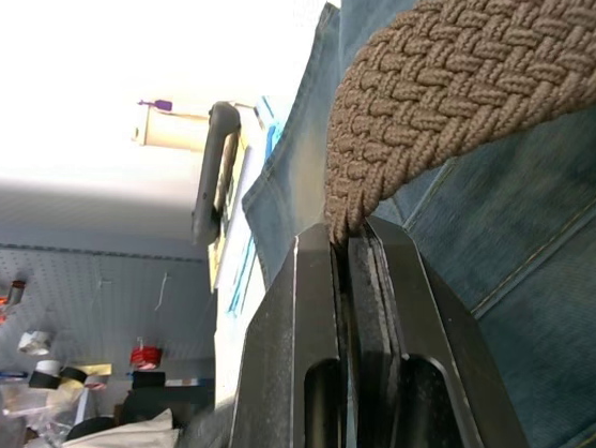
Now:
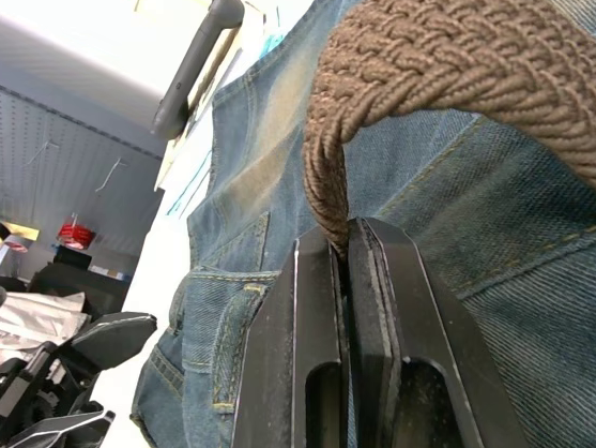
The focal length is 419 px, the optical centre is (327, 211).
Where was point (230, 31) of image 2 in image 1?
[233, 135]
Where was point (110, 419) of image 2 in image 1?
out of view
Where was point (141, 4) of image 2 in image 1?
[148, 138]
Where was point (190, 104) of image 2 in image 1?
[218, 206]
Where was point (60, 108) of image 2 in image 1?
[104, 248]
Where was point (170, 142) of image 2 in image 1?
[211, 245]
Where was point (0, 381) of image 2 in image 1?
out of view
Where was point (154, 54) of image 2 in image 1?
[169, 172]
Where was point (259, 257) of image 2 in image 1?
hidden
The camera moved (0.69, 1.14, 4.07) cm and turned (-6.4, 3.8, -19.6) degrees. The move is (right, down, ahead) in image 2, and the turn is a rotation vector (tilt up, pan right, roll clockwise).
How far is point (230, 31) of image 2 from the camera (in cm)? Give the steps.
Same point in image 1: (233, 135)
Lens distortion: small
Corrected for the turn = (233, 135) rotated by (6.4, -3.8, 19.6) degrees = (241, 51)
Shift in y = 51 - 31 = 20 px
Pixels from centre = 51 - 211 = -160 px
Depth = (focal length · move down - pixels from centre · move ahead) / shift = (419 · 1.14 - (-160) · 4.07) / 20 = (477.66 - (-651.2)) / 20 = 1128.86 / 20 = 56.4 cm
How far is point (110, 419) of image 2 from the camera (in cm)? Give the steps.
Same point in image 1: out of view, so can't triangulate
Depth by eye ≈ 17.0 cm
